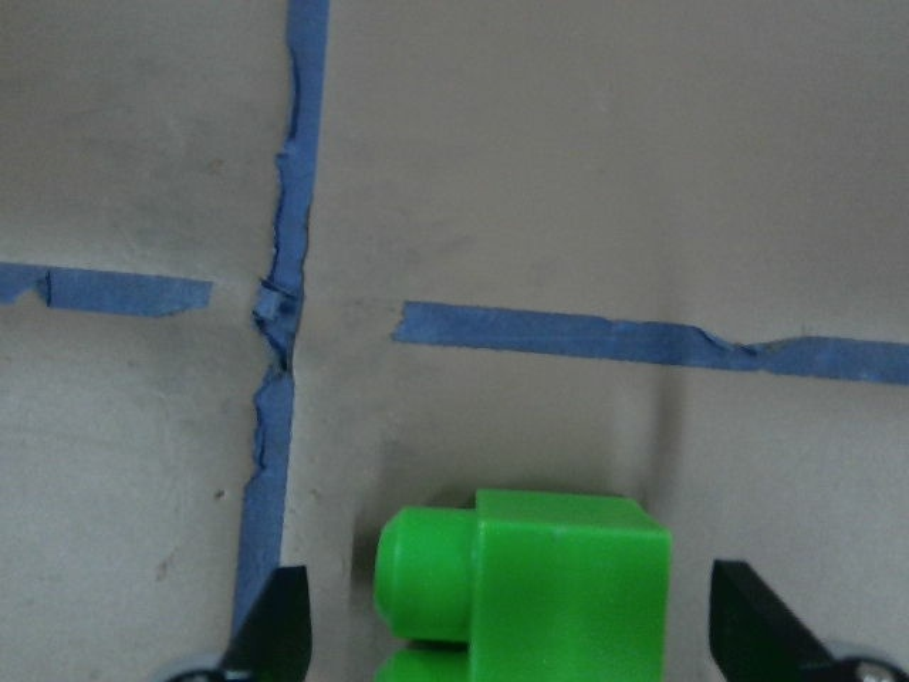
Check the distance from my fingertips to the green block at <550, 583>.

3.5 cm

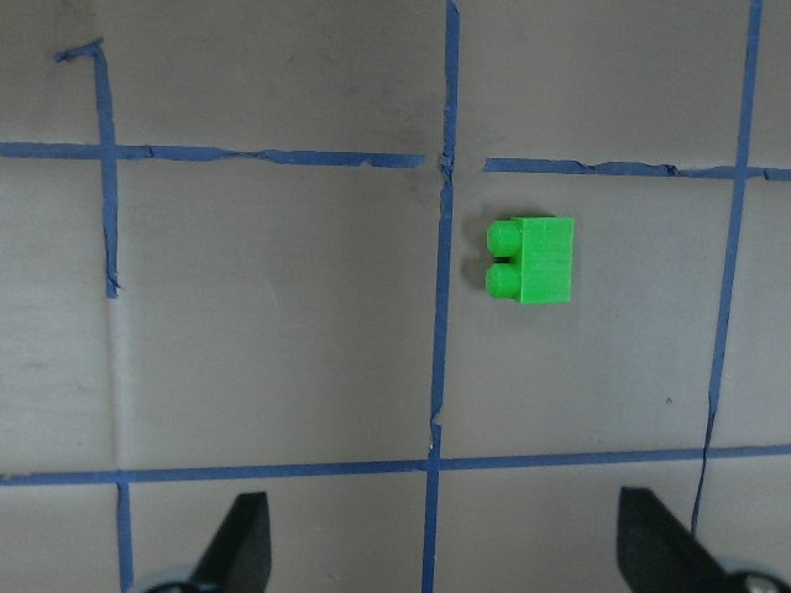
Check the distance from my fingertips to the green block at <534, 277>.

27.6 cm

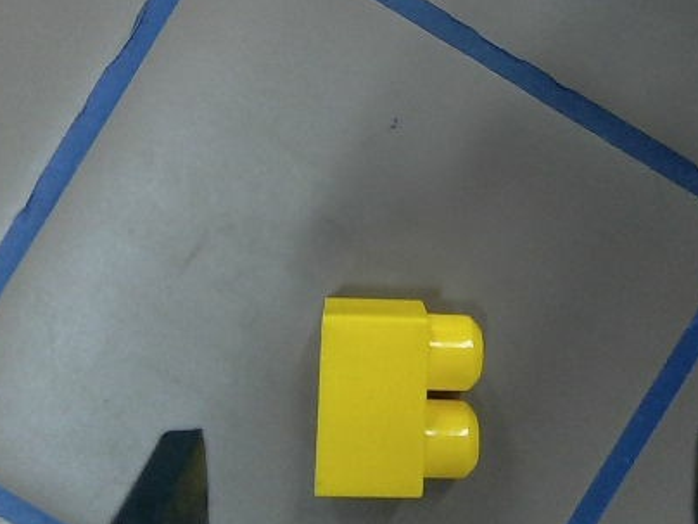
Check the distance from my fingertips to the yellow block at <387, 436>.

12.2 cm

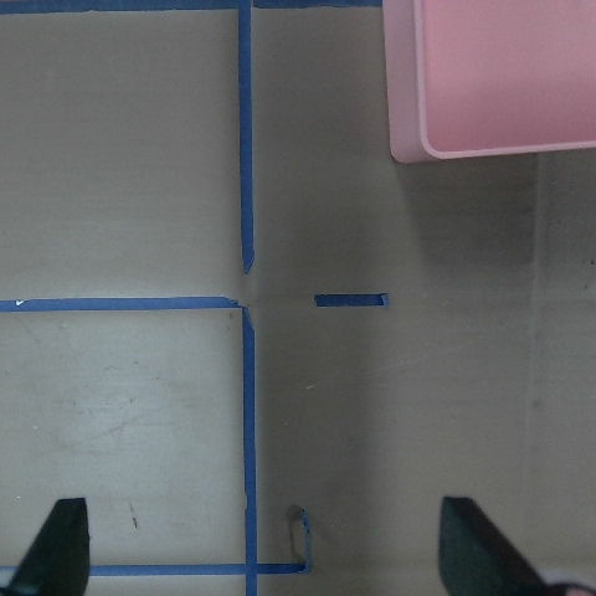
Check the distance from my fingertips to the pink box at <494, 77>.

43.1 cm

